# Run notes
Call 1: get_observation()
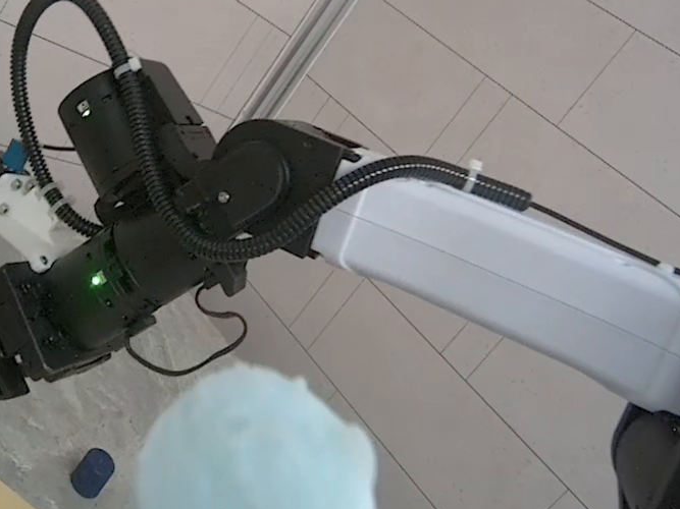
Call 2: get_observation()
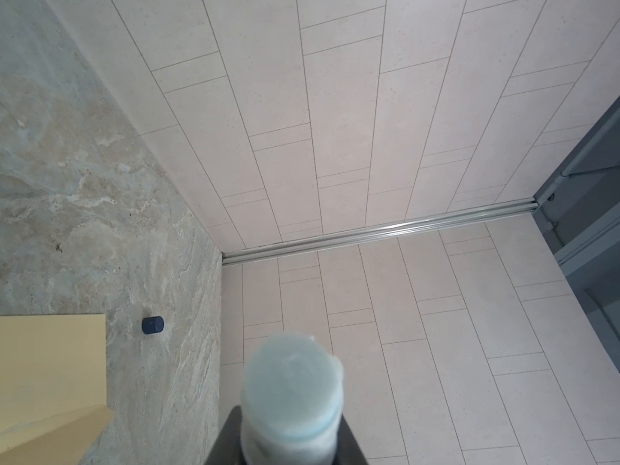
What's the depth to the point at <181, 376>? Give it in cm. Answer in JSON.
{"value_cm": 52}
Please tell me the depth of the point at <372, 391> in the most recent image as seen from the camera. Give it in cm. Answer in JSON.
{"value_cm": 72}
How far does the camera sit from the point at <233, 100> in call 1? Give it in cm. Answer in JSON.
{"value_cm": 90}
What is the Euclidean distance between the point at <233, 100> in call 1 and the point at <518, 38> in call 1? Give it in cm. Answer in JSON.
{"value_cm": 36}
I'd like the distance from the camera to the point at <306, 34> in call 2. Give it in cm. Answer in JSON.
{"value_cm": 49}
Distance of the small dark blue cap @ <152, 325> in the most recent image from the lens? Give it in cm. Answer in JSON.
{"value_cm": 43}
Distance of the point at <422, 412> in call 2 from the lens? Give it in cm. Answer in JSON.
{"value_cm": 70}
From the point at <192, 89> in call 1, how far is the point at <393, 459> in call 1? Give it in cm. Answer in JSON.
{"value_cm": 48}
